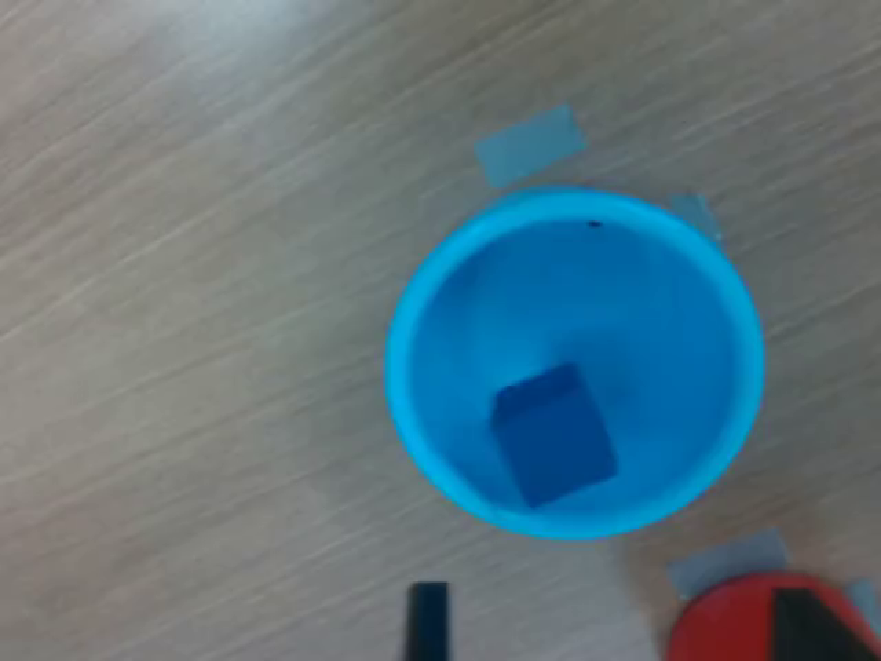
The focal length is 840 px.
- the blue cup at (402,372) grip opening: 10 cm
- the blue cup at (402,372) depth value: 23 cm
